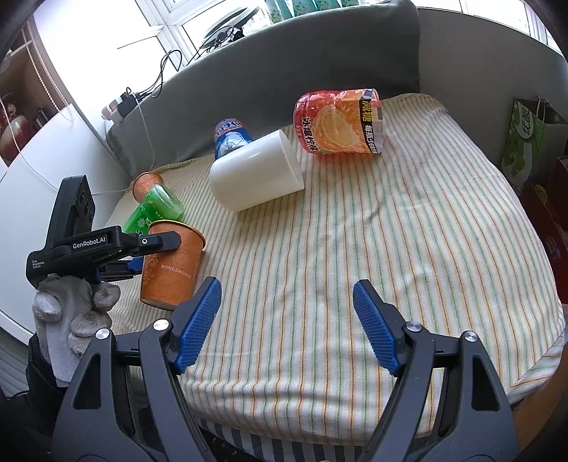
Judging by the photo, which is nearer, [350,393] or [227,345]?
[350,393]

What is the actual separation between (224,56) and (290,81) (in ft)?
0.47

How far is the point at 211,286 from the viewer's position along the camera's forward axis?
10.2 cm

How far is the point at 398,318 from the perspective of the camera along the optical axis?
7.4cm

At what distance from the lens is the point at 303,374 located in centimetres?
13.5

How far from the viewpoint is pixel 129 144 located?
48.7 cm

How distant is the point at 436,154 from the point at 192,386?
1.182 ft

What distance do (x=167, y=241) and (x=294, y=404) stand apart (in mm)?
180

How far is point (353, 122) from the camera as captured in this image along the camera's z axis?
206 mm

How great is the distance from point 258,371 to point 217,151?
27.3 cm

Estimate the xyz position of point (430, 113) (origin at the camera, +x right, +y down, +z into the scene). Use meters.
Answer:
(0.221, -0.169, 0.248)

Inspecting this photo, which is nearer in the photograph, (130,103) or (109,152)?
(130,103)

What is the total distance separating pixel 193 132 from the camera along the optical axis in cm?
45.4

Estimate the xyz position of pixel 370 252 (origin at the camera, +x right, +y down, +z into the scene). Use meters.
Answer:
(0.072, 0.023, 0.177)

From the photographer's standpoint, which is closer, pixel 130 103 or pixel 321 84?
pixel 321 84

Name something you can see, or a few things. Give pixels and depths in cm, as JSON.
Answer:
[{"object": "grey backrest", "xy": [284, 71], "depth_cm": 33.9}, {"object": "white cup", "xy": [256, 174], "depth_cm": 22.2}]

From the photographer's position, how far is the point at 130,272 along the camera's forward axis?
22.1cm

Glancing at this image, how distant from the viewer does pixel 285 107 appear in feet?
1.30
